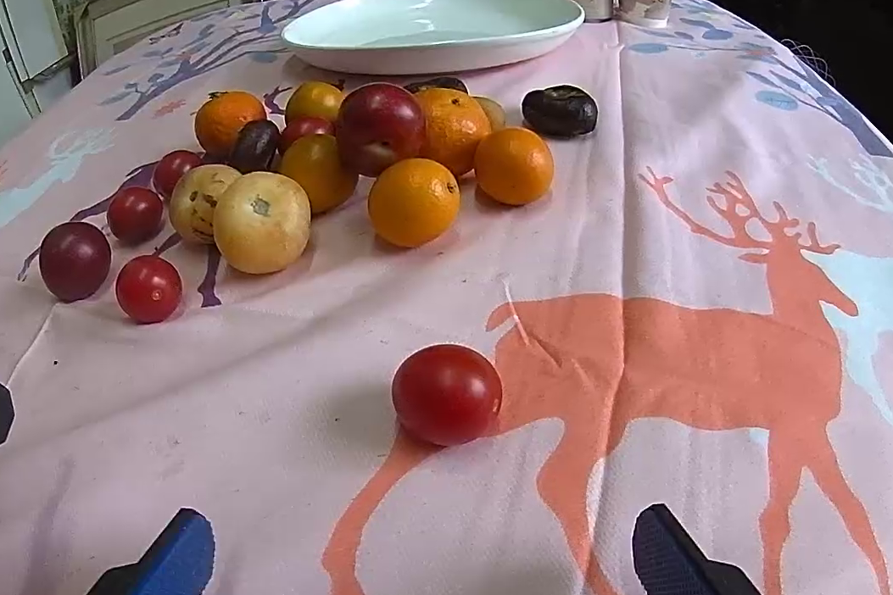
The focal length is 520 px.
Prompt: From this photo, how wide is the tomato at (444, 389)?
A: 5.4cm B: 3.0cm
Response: B

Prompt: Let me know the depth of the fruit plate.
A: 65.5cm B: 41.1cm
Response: B

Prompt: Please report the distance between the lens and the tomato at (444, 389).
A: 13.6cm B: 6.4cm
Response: A

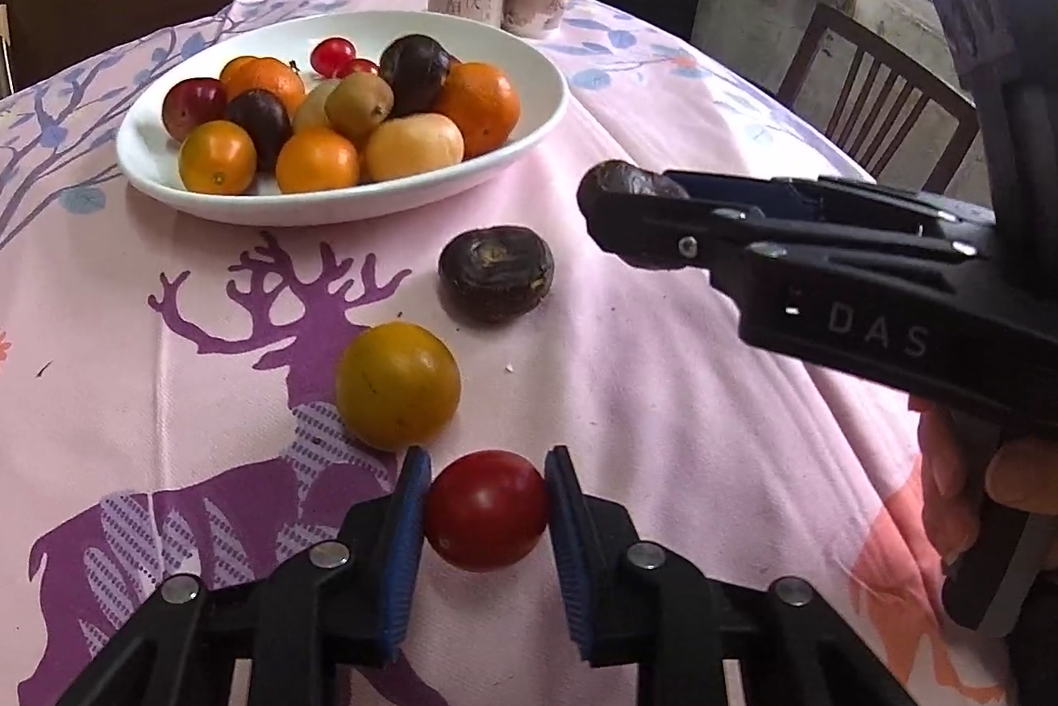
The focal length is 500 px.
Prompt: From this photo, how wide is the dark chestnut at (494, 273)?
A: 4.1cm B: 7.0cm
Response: A

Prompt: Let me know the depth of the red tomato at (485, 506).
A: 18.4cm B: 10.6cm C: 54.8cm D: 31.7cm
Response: B

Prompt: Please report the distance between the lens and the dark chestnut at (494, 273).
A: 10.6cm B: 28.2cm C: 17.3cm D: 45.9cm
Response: C

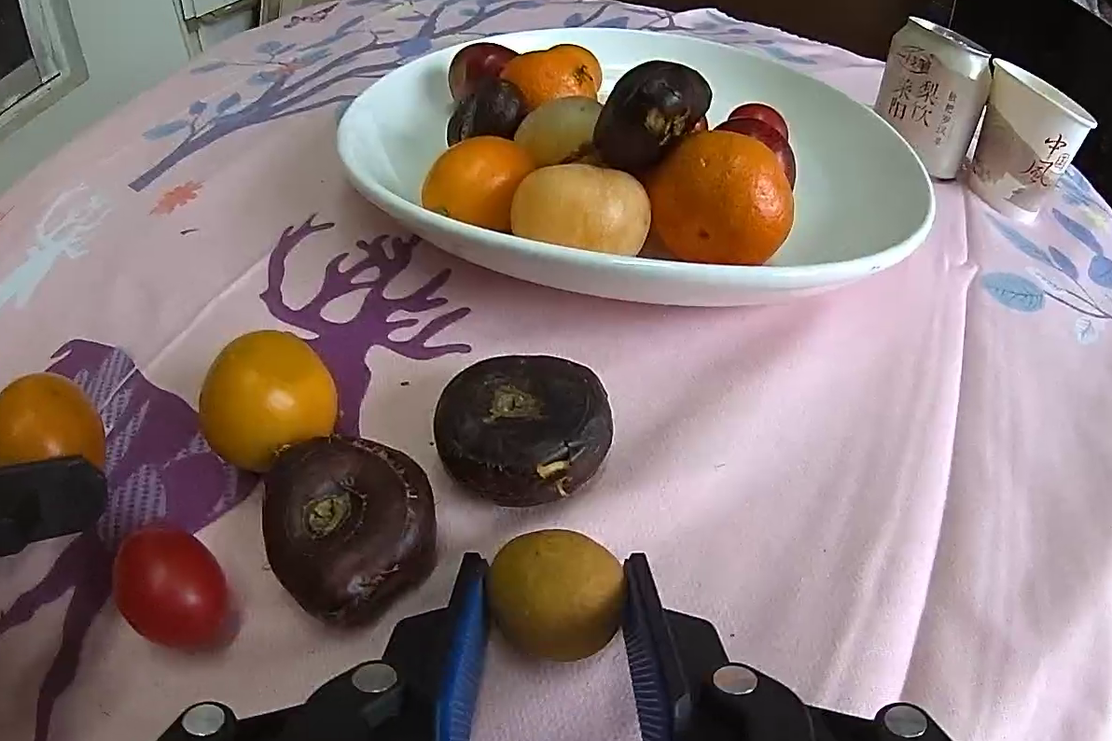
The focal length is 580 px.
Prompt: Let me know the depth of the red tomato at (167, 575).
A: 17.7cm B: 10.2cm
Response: B

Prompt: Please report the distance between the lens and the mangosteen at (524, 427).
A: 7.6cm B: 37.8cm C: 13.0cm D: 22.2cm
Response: C

